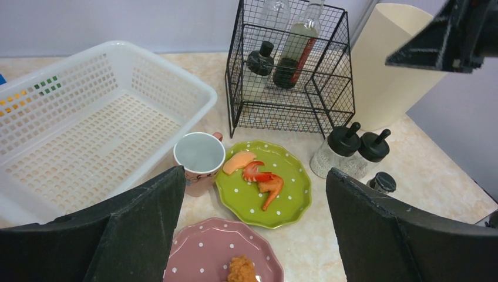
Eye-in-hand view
Swiping the mug toward the gripper: left or right, from the camera's view?
(1) right (2) left
=> 1
In a right-to-left scan of the image, is the black cap at x=343, y=139 met after or before the midpoint?
(1) after (2) before
=> 2
Suppose someone pokes the black cap at x=343, y=139 so it slides left in the picture; does it go away from the centre or toward the centre of the frame?
(1) toward the centre (2) away from the centre
=> 1
